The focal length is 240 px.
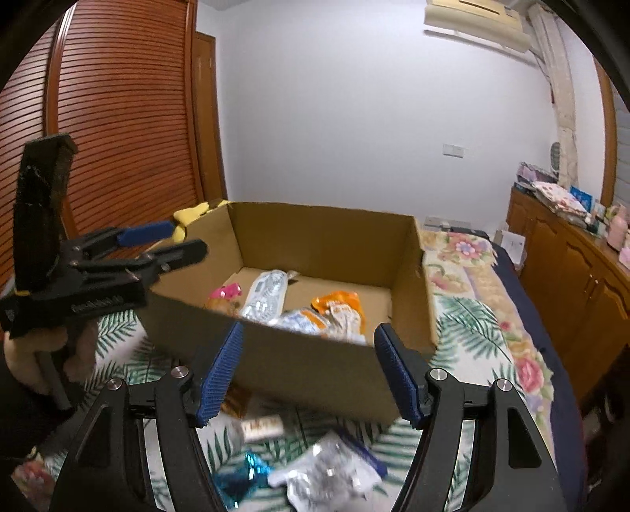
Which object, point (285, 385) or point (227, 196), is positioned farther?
point (227, 196)

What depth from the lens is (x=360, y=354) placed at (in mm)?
135

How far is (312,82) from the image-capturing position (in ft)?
4.984

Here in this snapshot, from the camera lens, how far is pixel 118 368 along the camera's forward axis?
0.750 feet

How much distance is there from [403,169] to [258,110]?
4.246ft

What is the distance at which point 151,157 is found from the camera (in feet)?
2.533

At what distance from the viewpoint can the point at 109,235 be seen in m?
0.162

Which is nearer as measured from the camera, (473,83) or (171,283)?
(171,283)

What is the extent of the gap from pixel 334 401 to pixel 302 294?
0.205 meters

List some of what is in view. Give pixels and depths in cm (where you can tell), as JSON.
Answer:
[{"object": "silver packet", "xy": [327, 473]}, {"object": "blue wrapper", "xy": [248, 477]}, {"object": "bed", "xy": [477, 315], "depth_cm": 29.7}]

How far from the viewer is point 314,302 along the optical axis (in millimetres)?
340

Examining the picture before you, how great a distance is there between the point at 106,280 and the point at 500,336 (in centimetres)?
42.8

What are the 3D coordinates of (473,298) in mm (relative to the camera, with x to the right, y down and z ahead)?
(594, 135, 719)

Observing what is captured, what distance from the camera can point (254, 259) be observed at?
0.429 m

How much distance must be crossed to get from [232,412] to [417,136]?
1.942 meters

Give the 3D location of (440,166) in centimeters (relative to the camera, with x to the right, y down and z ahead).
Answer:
(103.2, -73.6, 158.4)

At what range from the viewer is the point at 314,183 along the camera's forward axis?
1.969 m

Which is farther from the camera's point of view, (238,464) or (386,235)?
(386,235)
